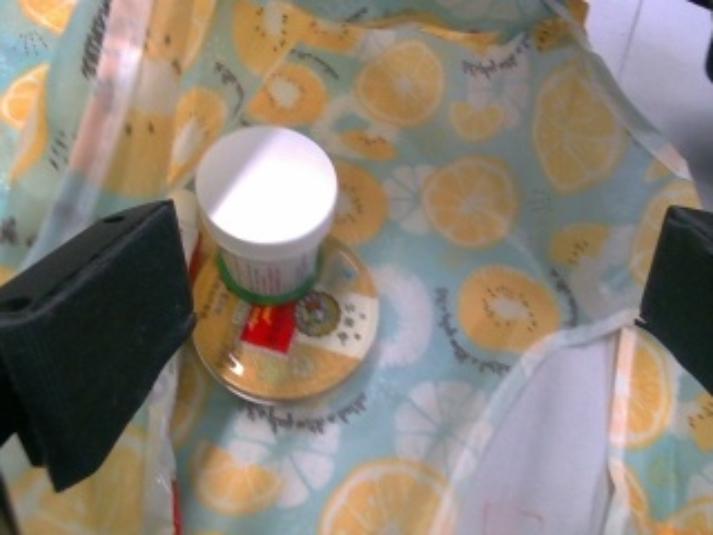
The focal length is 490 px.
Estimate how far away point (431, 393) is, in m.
0.199
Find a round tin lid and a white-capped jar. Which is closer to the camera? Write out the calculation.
Round tin lid: at (279, 351), depth ≈ 17.3 cm
White-capped jar: at (266, 179), depth ≈ 14.0 cm
Compare the depths: 14.0 < 17.3
Closer to the camera: white-capped jar
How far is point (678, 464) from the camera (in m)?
0.206
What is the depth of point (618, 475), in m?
0.199
